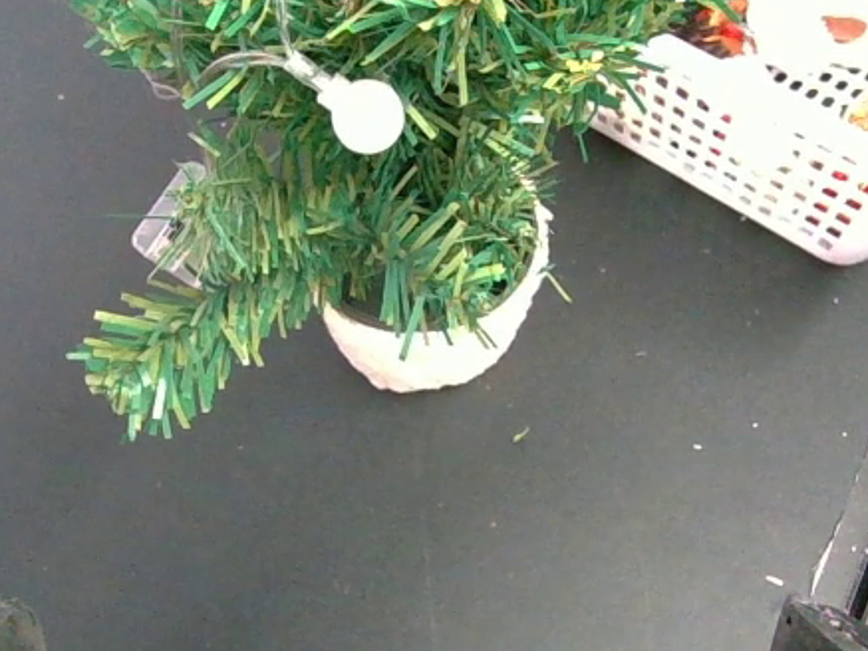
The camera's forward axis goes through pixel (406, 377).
Give the white bulb's location relative to the fingertip point as (x, y, z) in millimeters; axes follow the camera with x right, y down, z forward. (-9, -89, 70)
